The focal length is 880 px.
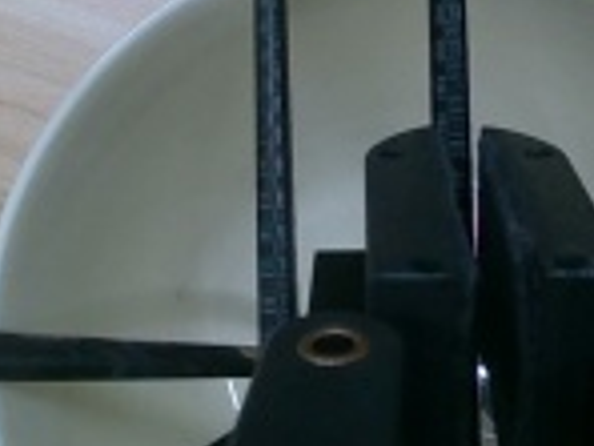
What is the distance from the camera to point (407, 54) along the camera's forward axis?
0.160 m

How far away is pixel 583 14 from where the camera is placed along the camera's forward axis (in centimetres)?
13.7

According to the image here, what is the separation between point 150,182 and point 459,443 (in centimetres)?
9.1

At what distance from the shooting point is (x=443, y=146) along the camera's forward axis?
0.098 m

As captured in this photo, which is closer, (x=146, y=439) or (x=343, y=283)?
(x=343, y=283)

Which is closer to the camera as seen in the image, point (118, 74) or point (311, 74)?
point (118, 74)

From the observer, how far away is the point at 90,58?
22.3 cm

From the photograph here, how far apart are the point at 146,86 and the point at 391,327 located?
0.083 metres

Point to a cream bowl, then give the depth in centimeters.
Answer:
(182, 182), 16.2 centimeters

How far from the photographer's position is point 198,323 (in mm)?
175

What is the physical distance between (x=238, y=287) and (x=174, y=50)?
0.181ft

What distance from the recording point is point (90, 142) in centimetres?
14.4

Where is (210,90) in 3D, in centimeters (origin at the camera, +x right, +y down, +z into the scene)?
(-1.5, -2.4, 15.5)

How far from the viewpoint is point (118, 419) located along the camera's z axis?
13.9cm

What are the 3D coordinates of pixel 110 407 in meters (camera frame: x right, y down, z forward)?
(-0.028, 0.027, 0.138)

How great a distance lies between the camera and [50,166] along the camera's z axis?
0.139 m

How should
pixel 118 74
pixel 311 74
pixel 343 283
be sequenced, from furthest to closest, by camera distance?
pixel 311 74, pixel 118 74, pixel 343 283
